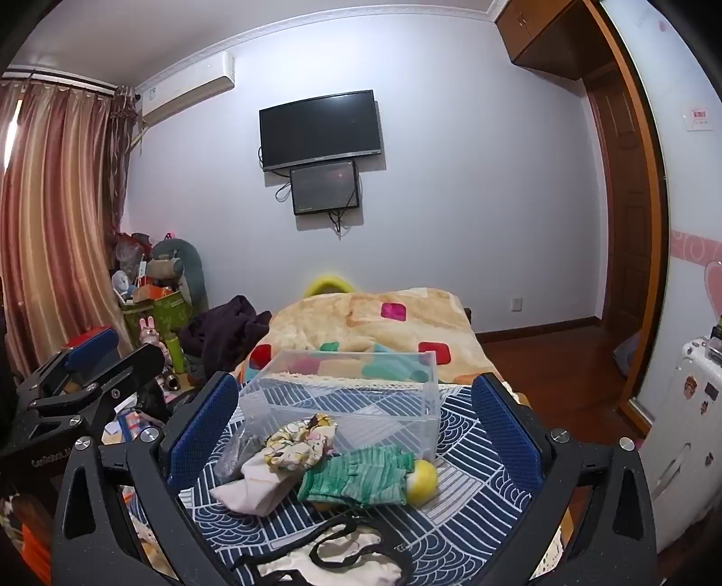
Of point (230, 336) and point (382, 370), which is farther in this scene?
point (230, 336)

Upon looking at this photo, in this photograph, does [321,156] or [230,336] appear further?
[321,156]

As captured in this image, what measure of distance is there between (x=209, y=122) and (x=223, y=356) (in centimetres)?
167.6

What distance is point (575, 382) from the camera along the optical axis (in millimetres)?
1132

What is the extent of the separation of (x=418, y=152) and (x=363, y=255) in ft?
2.369

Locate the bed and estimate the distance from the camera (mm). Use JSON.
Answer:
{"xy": [473, 505], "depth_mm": 204}

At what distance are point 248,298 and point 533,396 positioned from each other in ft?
5.968

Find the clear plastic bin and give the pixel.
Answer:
[348, 393]

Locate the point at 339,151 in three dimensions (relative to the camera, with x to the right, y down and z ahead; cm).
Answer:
(-7.9, -84.9, 143.5)

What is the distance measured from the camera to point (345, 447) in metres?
0.300

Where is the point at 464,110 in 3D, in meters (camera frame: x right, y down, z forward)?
(0.699, -1.186, 1.351)

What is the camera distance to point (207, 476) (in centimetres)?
26.5

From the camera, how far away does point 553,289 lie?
5.316 feet

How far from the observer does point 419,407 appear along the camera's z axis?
1.268 ft

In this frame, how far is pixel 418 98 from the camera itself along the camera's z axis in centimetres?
135.9

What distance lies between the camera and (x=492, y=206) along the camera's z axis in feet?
4.958

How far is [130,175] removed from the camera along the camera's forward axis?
1.596 metres

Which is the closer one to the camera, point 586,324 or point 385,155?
point 385,155

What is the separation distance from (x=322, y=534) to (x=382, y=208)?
159.6cm

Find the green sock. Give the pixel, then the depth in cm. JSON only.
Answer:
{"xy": [361, 476], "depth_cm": 22.2}
